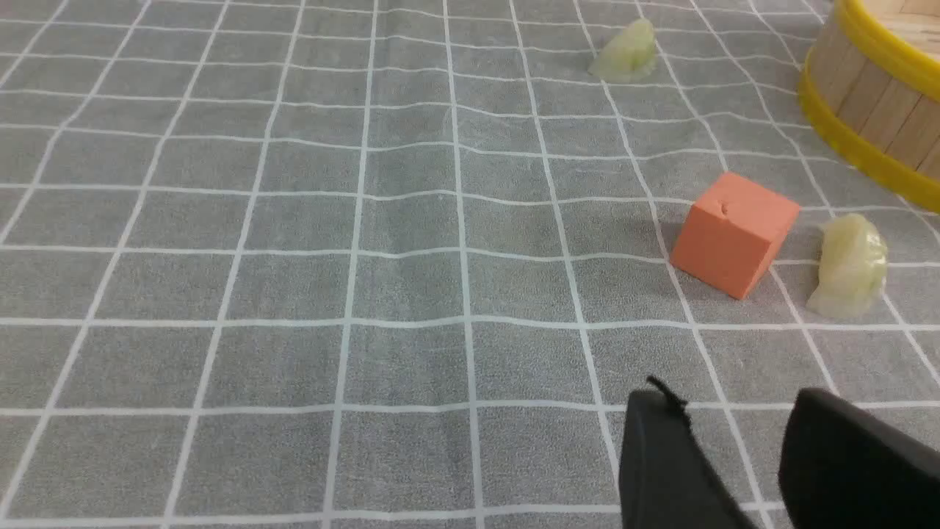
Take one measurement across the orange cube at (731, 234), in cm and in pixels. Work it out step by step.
True size ≈ 4.8 cm
Endpoints: (705, 283), (758, 185)
Apparent size = √((758 − 705)² + (283 − 185)²) = 111 px
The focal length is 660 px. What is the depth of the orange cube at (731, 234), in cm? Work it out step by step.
Depth = focal length × true size ÷ apparent size = 660 × 4.8 ÷ 111 = 28.5 cm
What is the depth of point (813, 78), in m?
0.408
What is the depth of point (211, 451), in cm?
21.8
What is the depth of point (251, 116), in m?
0.354
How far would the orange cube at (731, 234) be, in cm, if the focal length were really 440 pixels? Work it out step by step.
Depth = focal length × true size ÷ apparent size = 440 × 4.8 ÷ 111 = 19.0 cm
